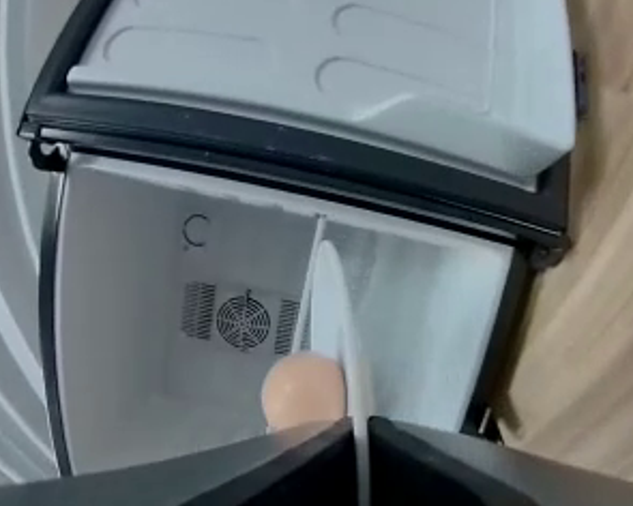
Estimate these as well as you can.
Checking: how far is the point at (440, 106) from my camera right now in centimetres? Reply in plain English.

I'd say 16.9cm.

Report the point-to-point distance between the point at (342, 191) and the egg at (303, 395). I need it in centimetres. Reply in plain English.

About 14.2cm.

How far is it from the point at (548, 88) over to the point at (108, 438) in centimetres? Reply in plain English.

Around 60.0cm.

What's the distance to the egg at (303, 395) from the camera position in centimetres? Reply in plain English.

That's 13.0cm.

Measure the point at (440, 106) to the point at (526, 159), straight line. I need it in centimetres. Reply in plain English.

~8.3cm

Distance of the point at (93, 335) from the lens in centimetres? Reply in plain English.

The camera is 33.1cm from the point at (93, 335).

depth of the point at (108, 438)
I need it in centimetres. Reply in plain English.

About 35.8cm from the camera.

